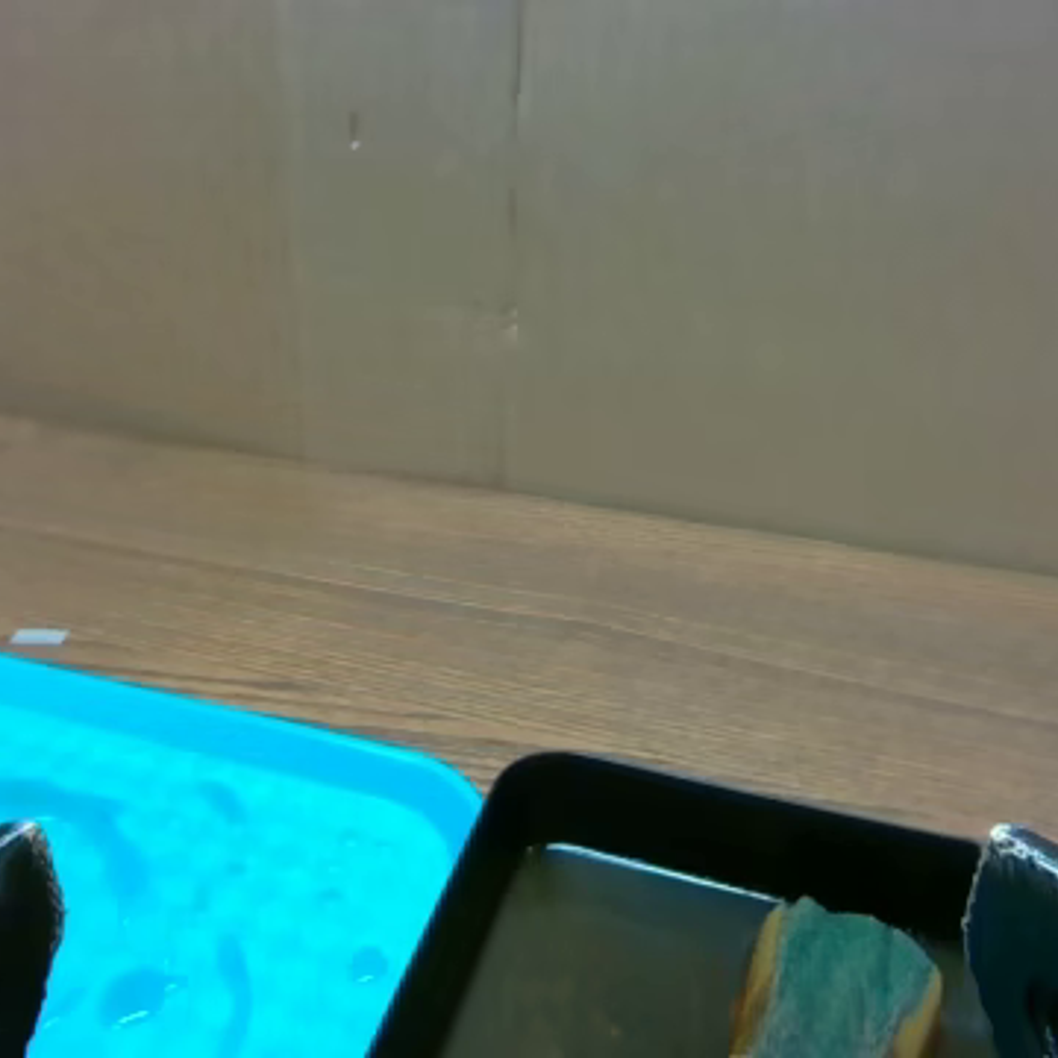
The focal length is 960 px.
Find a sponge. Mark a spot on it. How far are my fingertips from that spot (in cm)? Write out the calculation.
Where the fingertips would meet: at (506, 875), depth ≈ 9.5 cm
Sponge: at (841, 1000), depth ≈ 26.4 cm
Ahead = object depth − fingertip depth = 26.4 − 9.5 = 16.9 cm
Right of the fingertips ≈ 9.3 cm
Down from the fingertips ≈ 9.8 cm
Total distance = √(ahead² + right² + down²) = √(16.9² + 9.3² + 9.8²) = 21.6 cm
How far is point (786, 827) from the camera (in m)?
0.320
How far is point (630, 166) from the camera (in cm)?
55.0
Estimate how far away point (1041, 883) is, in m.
0.083
